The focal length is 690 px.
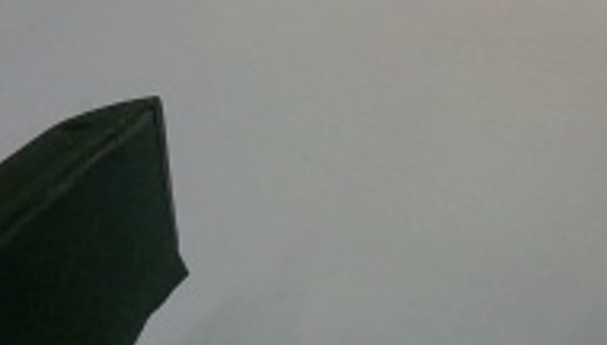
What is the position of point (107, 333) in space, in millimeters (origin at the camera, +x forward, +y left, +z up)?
(85, 21, -18)

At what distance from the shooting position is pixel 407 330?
0.611ft

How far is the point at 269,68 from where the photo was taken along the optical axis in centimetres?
27.5

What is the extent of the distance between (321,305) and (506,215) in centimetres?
6.4

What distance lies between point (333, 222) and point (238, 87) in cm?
7.8

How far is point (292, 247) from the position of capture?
0.210 m

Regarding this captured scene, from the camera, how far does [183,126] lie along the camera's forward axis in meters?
0.253

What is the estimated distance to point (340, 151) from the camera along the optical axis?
0.238 m

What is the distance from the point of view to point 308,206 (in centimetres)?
22.1

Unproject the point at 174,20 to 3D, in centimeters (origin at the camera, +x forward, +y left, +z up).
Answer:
(30.4, 5.3, 6.5)

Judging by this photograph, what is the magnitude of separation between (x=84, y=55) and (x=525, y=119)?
6.77 inches

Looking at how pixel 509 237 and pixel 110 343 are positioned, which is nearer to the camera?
pixel 110 343

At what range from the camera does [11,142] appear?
25.0 centimetres

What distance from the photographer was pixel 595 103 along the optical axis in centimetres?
25.0

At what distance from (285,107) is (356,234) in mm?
67

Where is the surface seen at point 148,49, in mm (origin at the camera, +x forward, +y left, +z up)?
(288, 60, 49)

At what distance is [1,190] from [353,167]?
16.3 cm

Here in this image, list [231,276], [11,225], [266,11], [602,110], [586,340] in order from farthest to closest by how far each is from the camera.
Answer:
[266,11]
[602,110]
[231,276]
[586,340]
[11,225]

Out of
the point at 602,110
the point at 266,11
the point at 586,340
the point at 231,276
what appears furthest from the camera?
the point at 266,11

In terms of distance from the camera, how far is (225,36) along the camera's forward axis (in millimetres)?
293

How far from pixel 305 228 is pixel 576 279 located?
82 millimetres

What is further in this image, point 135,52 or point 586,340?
point 135,52
